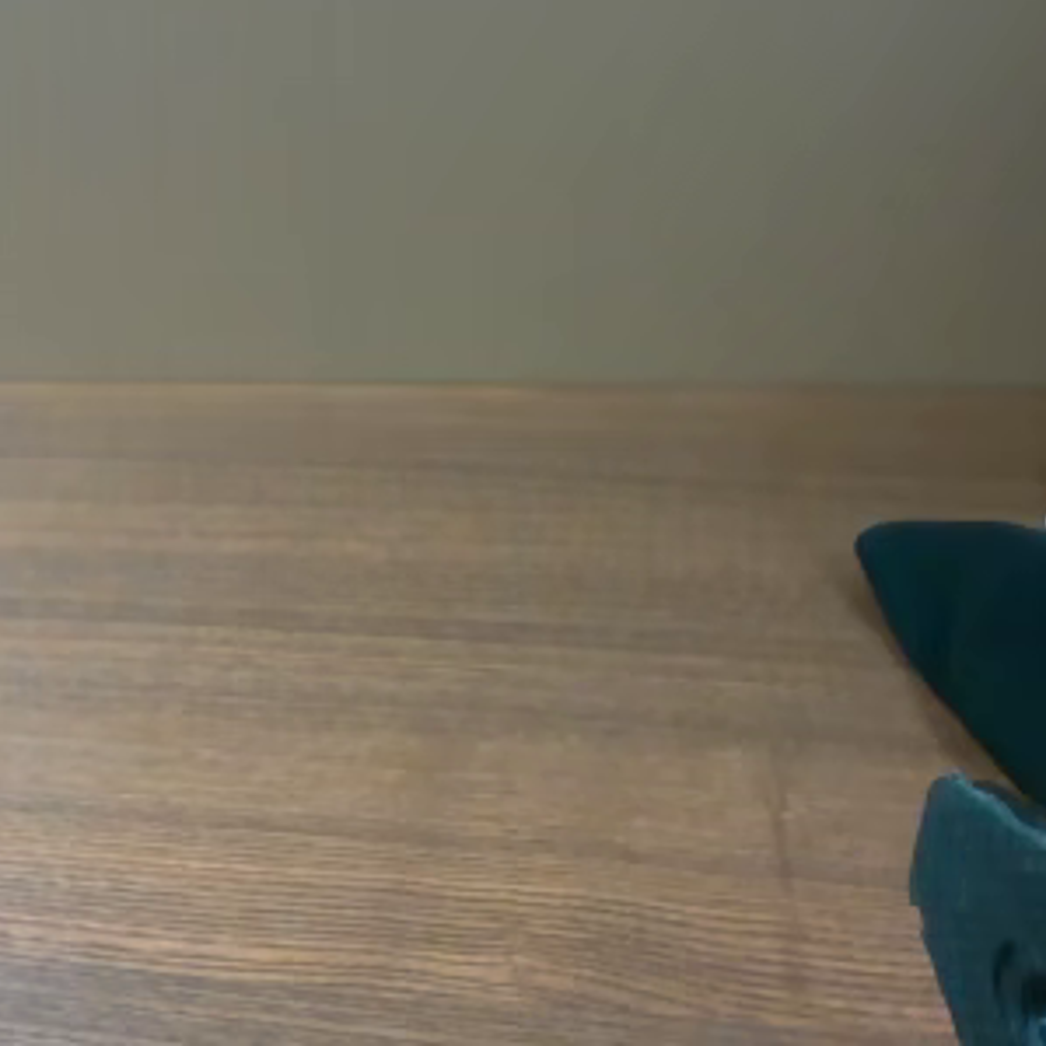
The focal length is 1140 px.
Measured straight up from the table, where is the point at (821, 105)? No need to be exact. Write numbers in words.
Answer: Fifteen centimetres
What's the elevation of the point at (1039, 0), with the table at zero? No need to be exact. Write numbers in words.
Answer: Twenty centimetres
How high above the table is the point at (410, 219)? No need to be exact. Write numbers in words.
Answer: Ten centimetres
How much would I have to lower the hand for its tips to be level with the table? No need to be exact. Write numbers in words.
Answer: Nineteen centimetres
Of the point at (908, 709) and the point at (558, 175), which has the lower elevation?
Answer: The point at (908, 709)
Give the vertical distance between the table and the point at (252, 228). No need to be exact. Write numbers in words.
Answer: Nine centimetres
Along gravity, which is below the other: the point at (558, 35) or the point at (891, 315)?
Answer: The point at (891, 315)
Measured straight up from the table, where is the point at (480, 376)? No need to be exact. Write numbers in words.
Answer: Zero centimetres
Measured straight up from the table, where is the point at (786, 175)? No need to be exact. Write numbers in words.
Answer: Twelve centimetres
